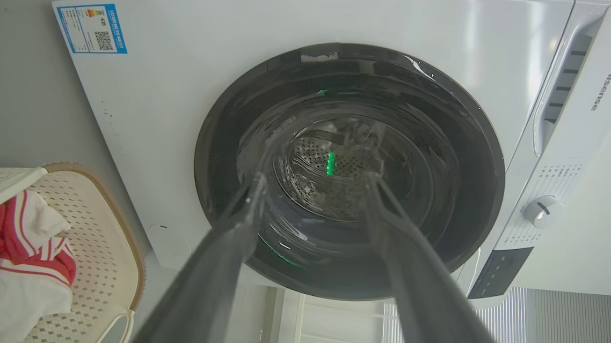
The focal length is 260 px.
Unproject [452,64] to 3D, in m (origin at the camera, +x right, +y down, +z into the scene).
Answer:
(0.194, -0.142, 0.331)

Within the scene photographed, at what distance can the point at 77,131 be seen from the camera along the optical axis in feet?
1.61

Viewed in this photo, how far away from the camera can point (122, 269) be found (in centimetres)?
46.6

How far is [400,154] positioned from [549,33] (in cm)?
24.1

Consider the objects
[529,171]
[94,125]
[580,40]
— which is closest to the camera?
[580,40]

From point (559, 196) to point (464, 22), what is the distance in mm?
348

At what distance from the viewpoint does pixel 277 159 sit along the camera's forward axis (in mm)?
481

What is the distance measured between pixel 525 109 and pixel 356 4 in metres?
0.27

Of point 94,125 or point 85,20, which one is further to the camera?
point 94,125

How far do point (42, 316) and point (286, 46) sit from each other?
1.838 ft

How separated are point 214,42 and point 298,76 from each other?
141 mm

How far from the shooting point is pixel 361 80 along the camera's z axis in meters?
0.34

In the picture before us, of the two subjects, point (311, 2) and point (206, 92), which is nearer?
point (311, 2)

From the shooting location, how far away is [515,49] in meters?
0.31

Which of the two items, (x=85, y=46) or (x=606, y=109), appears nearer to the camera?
(x=606, y=109)

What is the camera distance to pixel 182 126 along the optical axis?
1.514 ft

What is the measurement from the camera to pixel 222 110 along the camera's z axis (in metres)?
0.39

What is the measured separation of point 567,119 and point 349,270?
0.44 metres

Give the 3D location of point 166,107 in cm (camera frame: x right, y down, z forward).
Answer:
(-23.5, -10.8, 45.1)

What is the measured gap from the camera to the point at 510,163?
383 mm

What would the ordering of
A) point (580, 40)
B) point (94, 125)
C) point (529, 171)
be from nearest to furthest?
point (580, 40) < point (529, 171) < point (94, 125)

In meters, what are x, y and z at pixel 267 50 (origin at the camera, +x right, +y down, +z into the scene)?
(-0.053, -0.172, 0.369)

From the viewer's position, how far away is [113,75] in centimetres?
44.4
